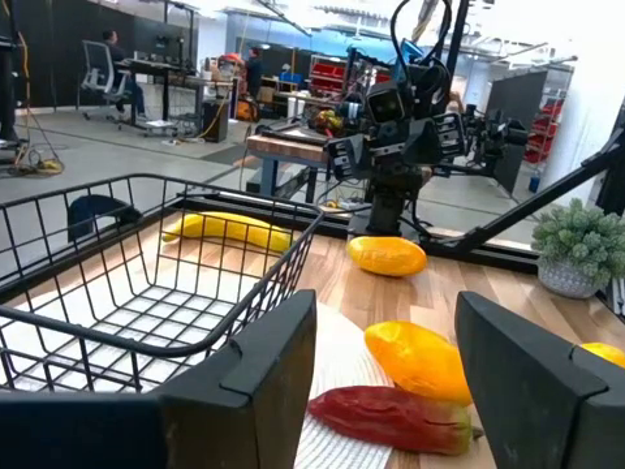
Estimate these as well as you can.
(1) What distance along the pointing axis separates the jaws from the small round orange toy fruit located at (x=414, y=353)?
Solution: 222 mm.
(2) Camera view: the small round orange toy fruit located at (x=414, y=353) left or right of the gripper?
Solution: Right.
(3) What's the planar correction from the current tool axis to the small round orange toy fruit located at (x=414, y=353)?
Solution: 41 mm to the right and 170 mm down.
